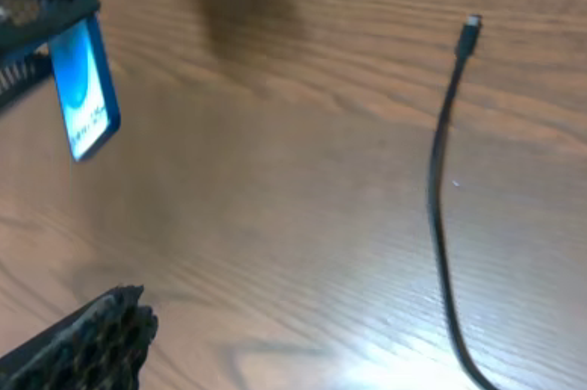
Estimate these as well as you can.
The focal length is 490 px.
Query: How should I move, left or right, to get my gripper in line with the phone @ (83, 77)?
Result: left
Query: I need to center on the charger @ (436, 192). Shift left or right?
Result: right
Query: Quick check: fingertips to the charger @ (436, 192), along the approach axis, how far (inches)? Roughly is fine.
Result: roughly 9 in
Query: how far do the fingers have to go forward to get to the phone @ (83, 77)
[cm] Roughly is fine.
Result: roughly 22 cm
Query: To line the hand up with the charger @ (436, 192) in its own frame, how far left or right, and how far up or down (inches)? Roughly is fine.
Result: right 2 in / down 4 in
